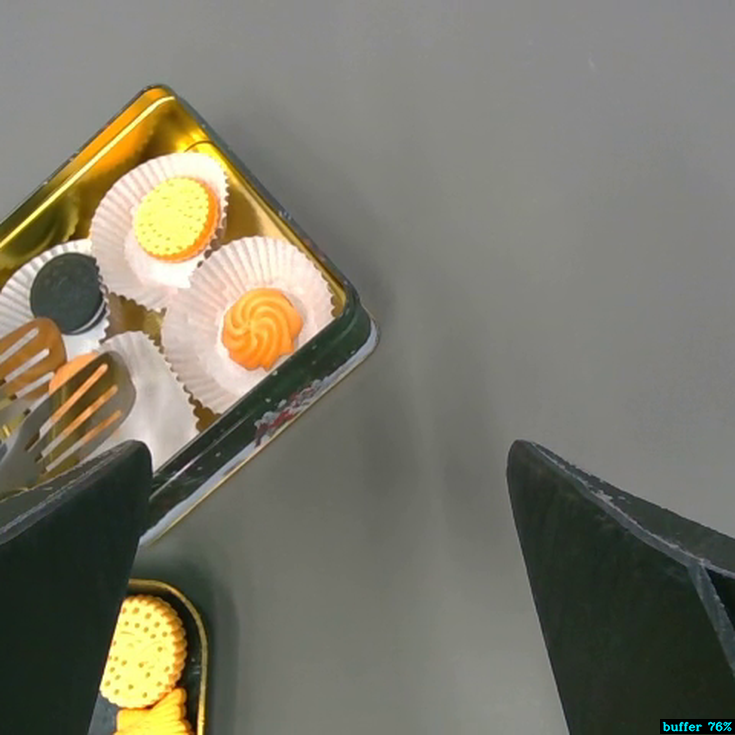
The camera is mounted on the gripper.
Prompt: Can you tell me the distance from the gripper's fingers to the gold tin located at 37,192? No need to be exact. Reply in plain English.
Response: The distance from the fingertips to the gold tin located at 37,192 is 25 cm.

